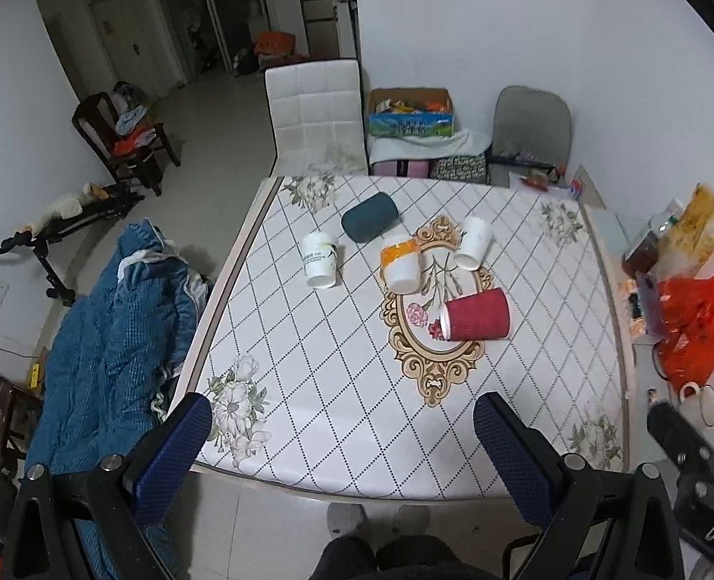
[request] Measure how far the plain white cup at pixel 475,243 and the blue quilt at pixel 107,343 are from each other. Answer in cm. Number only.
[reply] 114.2
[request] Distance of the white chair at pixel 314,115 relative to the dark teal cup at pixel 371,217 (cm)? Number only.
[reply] 88.3
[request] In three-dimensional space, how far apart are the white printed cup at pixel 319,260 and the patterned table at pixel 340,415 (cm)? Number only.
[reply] 28.1
